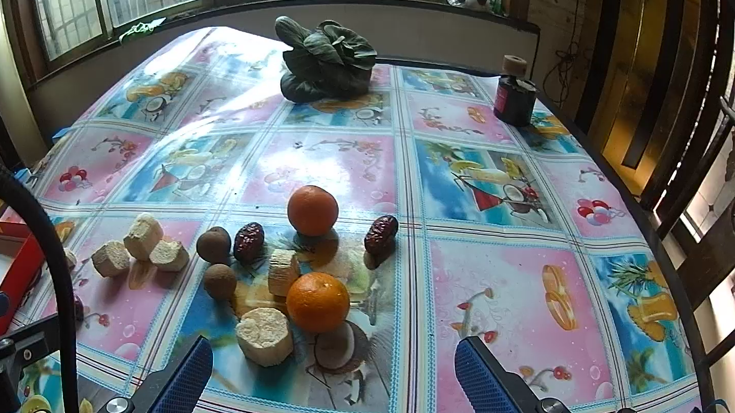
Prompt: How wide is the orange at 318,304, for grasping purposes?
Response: My estimate is 0.033 m.

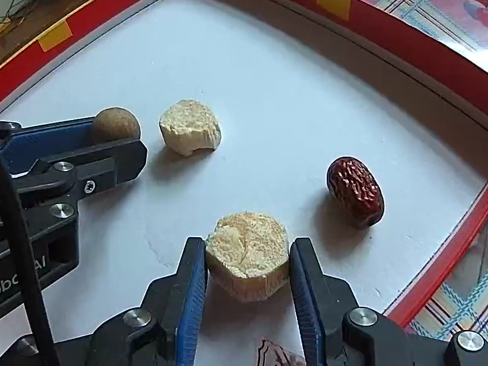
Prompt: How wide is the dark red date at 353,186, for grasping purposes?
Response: My estimate is 0.016 m.

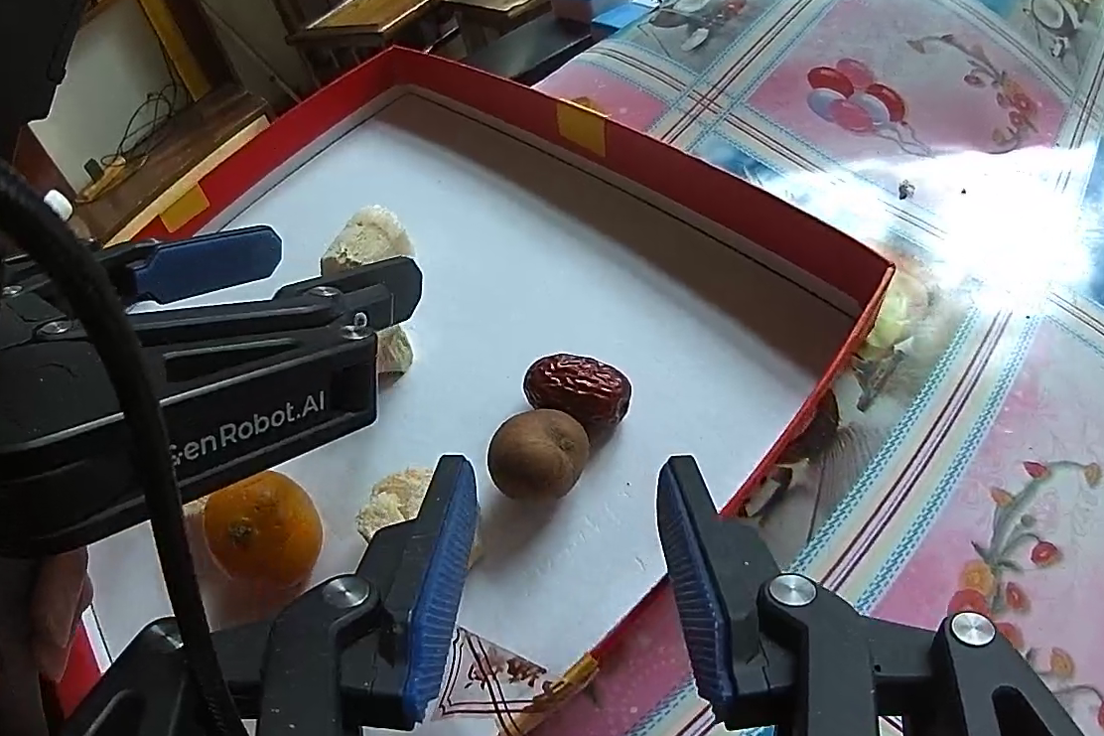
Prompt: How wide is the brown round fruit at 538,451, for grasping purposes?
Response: My estimate is 0.025 m.

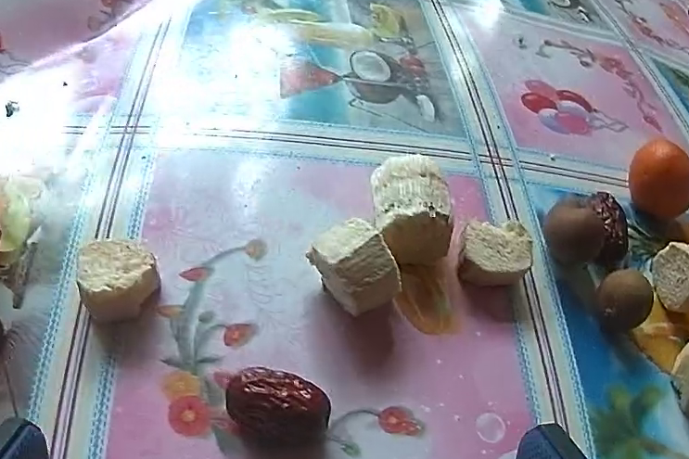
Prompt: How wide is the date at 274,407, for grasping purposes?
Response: My estimate is 0.027 m.

